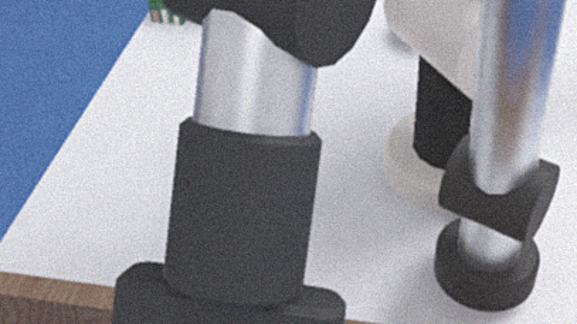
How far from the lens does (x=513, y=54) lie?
47.6cm

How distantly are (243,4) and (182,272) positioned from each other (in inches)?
4.54

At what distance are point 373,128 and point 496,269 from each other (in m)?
0.25

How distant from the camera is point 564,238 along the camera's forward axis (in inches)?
28.08

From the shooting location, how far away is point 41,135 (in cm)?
190.3

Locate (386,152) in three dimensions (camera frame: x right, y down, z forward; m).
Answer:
(0.100, -0.010, 0.768)

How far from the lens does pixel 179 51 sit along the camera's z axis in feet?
3.21

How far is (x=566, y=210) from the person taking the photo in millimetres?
739

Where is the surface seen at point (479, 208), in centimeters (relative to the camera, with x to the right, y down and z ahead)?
(15.1, 3.7, 59.1)

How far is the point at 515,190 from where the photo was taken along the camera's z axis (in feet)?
1.88

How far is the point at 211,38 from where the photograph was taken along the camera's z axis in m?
0.31

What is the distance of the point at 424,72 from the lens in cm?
68.4

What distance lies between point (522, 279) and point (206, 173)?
0.41 meters

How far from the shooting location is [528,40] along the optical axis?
18.33 inches

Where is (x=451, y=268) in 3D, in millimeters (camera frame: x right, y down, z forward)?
(141, 92, 651)
